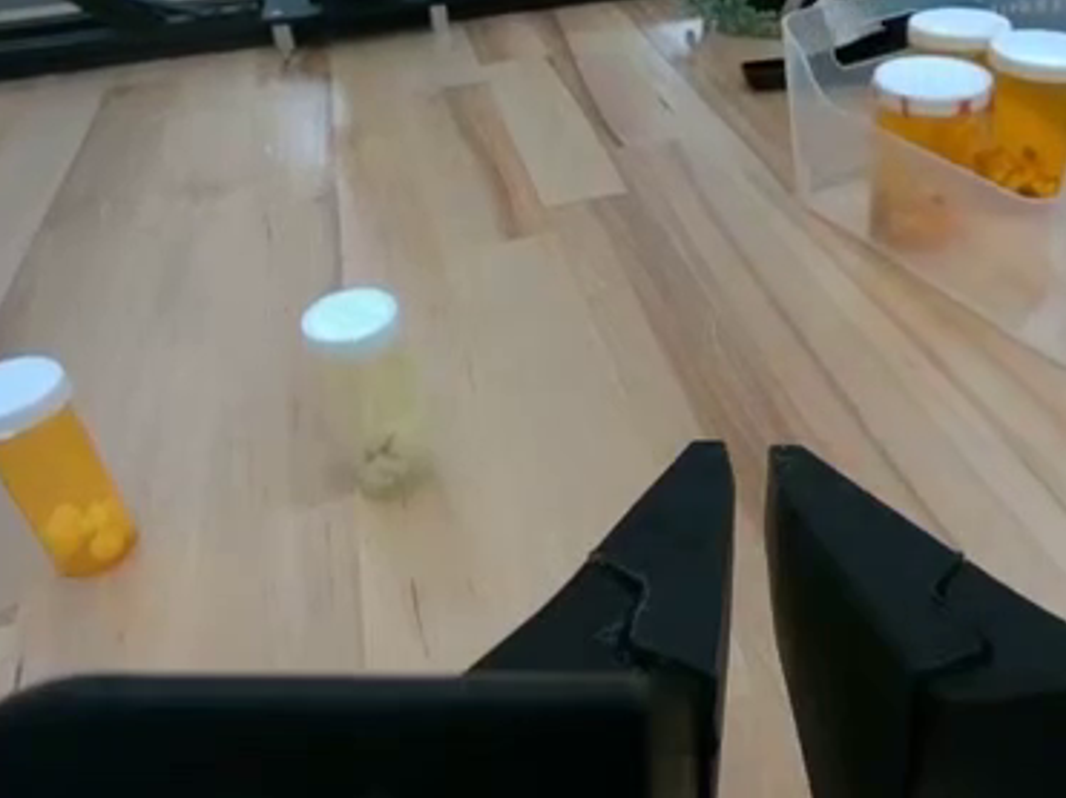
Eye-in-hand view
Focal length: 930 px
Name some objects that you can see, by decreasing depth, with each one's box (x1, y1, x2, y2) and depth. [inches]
- clear pill bottle: [908, 6, 1011, 66]; 16.3 in
- orange pill bottle: [871, 55, 991, 250]; 14.5 in
- clear pill bottle: [302, 287, 425, 494]; 10.5 in

